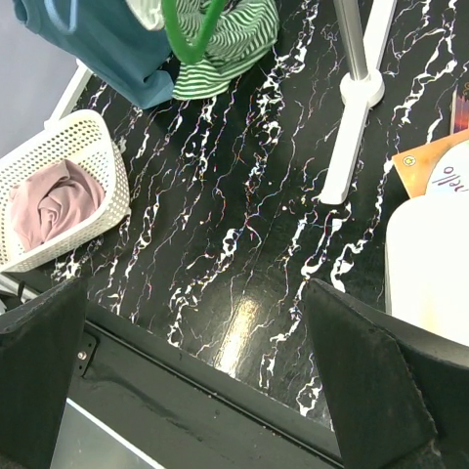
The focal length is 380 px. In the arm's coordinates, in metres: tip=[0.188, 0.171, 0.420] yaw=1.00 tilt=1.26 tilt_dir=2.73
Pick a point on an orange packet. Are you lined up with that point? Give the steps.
Orange packet: at (429, 159)
Going straight down, the gripper lands at: (334, 351)
Offset right in the picture ≈ 0.143 m
Offset up in the picture ≈ 0.210 m
Picture right, in the arm's axes = (cos(yaw), sin(yaw)) = (cos(1.00), sin(1.00)) = (0.540, 0.841)
Picture up, in the arm's axes = (-sin(yaw), cos(yaw)) = (-0.841, 0.540)
Move = offset right × picture right + offset up × picture up = 0.143 × (0.540, 0.841) + 0.210 × (-0.841, 0.540) = (-0.099, 0.234) m
New position = tip + move = (0.188, 0.171) + (-0.099, 0.234) = (0.089, 0.405) m
Distance to move = √((-0.099)² + 0.234²) = 0.254 m
Lined up (within 0.02 m)? 0.254 ≥ 0.02, so no
